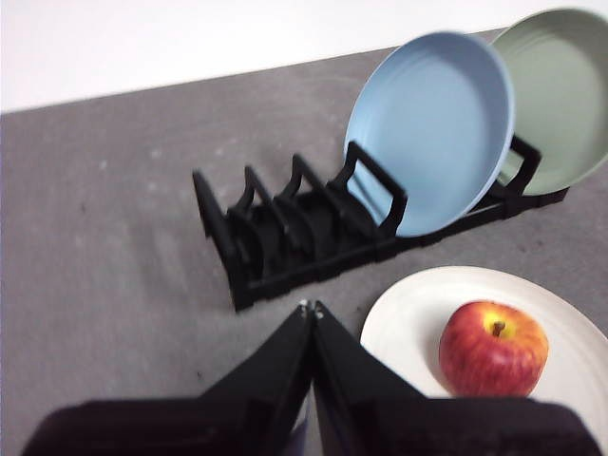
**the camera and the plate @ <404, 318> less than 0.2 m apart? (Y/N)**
N

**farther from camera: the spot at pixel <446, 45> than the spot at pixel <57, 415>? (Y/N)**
Y

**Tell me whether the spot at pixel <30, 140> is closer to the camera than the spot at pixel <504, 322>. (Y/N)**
N

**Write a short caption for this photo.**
Apple on a plate beside a dish rack

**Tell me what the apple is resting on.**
The apple is on a white plate.

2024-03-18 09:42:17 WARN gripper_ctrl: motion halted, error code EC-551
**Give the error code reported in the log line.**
EC-551

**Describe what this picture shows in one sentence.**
A red apple sits on a white plate on a dark grey surface, near a black rack holding a blue plate and a green plate, with the dark gripper visible at the bottom.

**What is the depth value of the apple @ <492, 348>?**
0.285 m

